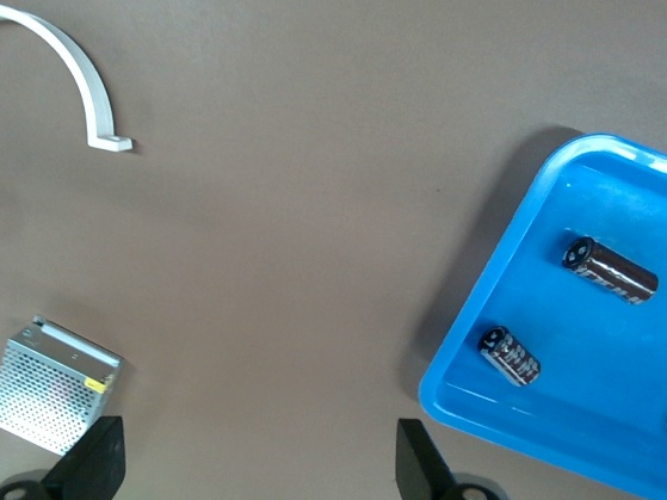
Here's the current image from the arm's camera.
Q: To spot the perforated metal box @ x=55, y=380 near the end of an edge-to-edge sweep of the photo, should the sweep begin at the left or right edge?
A: right
Q: Sweeping right in the camera image, does the gripper travel away from or toward the dark brown capacitor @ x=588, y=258?
A: toward
Q: Hit the dark brown capacitor from its left side, as seen in the image: would it move toward the picture's middle?
A: no
